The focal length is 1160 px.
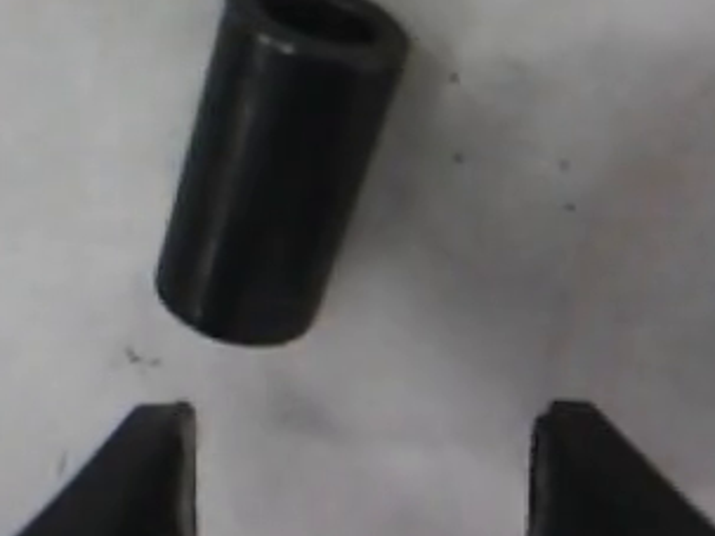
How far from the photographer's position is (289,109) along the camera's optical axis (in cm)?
10.7

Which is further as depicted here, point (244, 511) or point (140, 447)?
point (244, 511)

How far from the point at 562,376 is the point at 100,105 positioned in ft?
0.20

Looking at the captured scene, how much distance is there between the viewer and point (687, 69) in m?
0.11

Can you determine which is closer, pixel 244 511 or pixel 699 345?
pixel 699 345

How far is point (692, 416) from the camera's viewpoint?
5.31 inches

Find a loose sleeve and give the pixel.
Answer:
(281, 161)

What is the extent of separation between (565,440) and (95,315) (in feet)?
0.21

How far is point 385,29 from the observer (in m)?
0.11

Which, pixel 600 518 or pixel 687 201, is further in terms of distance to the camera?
pixel 687 201

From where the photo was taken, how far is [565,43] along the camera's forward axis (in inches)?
4.45

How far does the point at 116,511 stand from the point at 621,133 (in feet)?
0.20

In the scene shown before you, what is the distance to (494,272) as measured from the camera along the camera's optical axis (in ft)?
0.42

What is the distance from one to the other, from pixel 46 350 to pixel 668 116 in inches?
3.18

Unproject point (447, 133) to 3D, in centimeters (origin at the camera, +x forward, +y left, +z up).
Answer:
(12.0, -1.0, 1.4)

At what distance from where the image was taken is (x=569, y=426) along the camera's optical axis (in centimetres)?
10.8

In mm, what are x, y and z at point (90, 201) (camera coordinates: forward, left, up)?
(132, 31, 8)

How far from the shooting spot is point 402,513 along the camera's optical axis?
15.0 centimetres
